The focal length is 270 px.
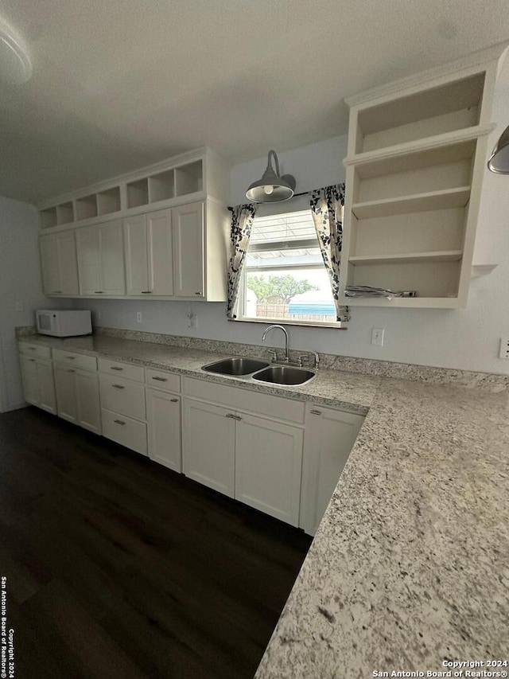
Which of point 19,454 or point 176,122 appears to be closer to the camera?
point 176,122

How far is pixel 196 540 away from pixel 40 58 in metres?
2.62

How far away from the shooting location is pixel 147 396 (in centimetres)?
219

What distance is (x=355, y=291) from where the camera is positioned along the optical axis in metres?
1.61

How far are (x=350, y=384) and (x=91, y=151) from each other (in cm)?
258

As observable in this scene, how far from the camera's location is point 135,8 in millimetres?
1062

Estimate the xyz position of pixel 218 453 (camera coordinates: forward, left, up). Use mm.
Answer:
(1875, 249, -783)

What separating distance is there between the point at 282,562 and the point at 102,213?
330 centimetres

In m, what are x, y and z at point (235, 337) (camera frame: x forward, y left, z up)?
(2.42, 0.17, 0.02)

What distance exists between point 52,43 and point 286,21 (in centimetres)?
104

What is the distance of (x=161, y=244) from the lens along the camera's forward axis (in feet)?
7.74

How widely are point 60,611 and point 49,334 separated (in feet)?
9.15

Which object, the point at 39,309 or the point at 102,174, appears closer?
the point at 102,174

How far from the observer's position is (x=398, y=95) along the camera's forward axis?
1396 mm

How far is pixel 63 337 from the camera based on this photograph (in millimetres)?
3135

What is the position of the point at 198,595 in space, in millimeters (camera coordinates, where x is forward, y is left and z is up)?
(1308, 269, -1230)

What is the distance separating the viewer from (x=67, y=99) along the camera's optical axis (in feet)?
5.11

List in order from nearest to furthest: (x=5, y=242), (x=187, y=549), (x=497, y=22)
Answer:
1. (x=497, y=22)
2. (x=187, y=549)
3. (x=5, y=242)

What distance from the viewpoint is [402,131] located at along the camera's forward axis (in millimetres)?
1587

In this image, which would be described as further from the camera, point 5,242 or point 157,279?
point 5,242

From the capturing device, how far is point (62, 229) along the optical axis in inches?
123

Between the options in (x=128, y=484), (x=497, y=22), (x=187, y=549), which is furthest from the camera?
(x=128, y=484)

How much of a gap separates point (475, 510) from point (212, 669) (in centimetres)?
118
